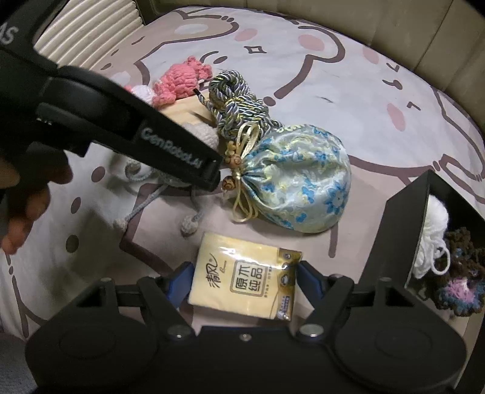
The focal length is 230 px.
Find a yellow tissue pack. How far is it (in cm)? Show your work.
Location: (241, 277)
Endpoints: (195, 267), (294, 286)
Size in pixels = sqrt((294 - 195)^2 + (286 - 267)^2) = 101 px
True size: about 6.1 cm
Distance from the camera = focal length * true size / size in pixels = 230 * 6.1 / 101 = 13.9 cm
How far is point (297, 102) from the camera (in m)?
0.234
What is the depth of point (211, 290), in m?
0.127
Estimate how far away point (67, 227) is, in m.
0.193
